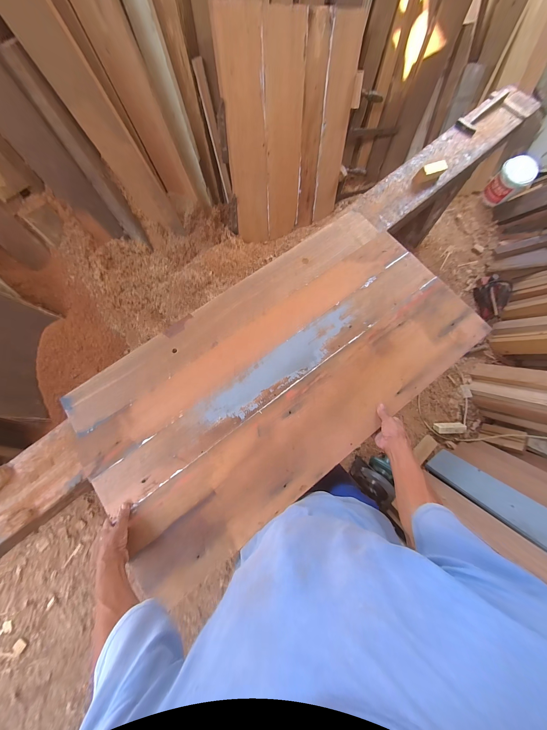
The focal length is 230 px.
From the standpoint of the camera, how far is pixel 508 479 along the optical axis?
117.8 centimetres

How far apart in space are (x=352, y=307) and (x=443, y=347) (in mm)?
299

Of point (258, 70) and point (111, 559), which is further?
point (258, 70)

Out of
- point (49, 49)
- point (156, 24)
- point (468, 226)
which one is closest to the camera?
point (49, 49)

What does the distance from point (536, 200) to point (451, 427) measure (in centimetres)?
136.5

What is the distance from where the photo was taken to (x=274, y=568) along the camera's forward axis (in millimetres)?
325

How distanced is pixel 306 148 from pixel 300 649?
4.906ft

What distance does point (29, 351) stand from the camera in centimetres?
107.7

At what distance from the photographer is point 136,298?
1.06m

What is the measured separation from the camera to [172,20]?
0.71m

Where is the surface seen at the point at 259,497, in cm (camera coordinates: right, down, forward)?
(-3.7, 35.0, 61.6)

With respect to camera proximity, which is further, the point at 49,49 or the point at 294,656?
the point at 49,49

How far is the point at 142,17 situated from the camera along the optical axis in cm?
68.5

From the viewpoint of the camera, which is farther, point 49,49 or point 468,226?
point 468,226

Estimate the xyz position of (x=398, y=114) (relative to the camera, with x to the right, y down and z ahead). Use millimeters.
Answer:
(647, -1291, 1205)

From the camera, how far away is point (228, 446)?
0.65m

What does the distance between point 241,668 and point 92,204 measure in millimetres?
1296

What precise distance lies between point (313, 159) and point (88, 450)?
1.47m

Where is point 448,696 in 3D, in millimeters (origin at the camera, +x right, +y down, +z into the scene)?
(113, 215, 151)

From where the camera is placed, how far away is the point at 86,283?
3.207 ft

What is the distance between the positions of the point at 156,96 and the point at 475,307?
1.86m

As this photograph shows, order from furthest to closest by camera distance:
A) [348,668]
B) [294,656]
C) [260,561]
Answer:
[260,561], [294,656], [348,668]

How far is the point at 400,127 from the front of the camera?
124.9 cm
